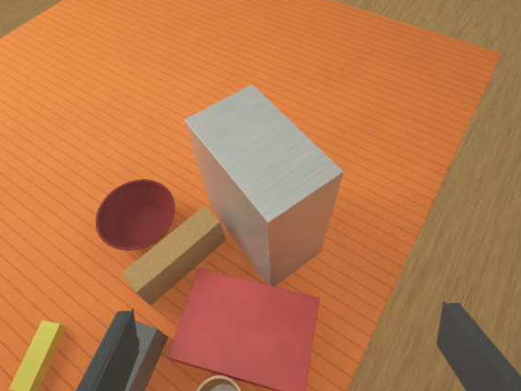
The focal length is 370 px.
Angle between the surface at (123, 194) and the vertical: 29°
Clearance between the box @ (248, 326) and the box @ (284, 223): 0.4 cm
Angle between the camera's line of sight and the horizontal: 60°
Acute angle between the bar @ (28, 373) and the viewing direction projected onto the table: 14°
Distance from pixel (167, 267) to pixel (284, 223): 18.7 cm
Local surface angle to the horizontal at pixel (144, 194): 55°
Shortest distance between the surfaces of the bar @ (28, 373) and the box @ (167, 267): 9.8 cm
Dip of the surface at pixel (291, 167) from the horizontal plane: 0°
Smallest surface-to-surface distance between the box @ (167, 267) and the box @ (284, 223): 1.0 cm
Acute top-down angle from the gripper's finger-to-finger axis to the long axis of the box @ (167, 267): 42°
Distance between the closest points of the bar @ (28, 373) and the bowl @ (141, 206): 11.0 cm
